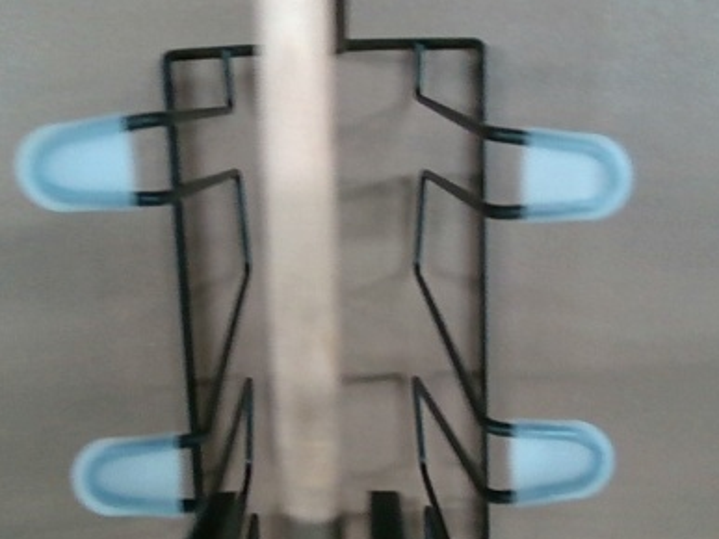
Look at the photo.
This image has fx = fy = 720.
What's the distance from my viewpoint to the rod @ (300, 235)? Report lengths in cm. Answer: 13.5 cm
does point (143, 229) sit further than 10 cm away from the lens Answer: yes
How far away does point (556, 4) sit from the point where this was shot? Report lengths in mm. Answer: 291 mm
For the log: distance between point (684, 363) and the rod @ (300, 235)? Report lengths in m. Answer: 0.246 m
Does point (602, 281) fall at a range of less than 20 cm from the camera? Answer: no
